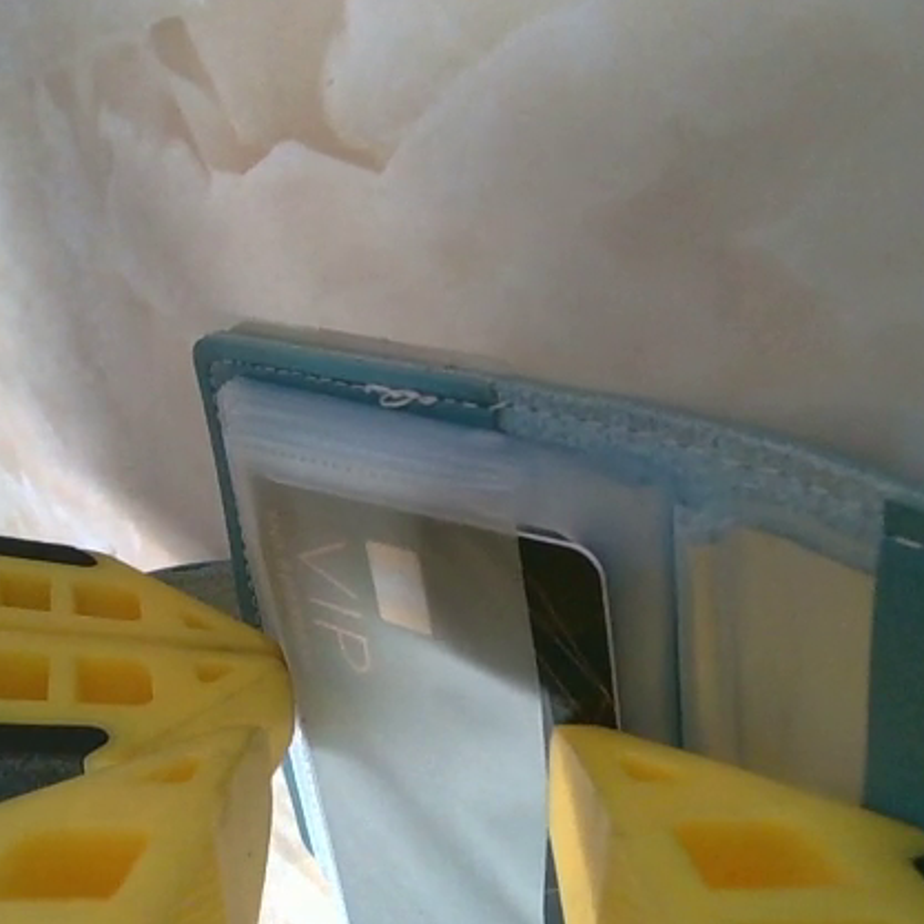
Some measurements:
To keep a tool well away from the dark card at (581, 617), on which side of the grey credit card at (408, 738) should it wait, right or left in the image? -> Left
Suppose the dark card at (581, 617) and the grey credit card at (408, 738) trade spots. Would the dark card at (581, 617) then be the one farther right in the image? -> No
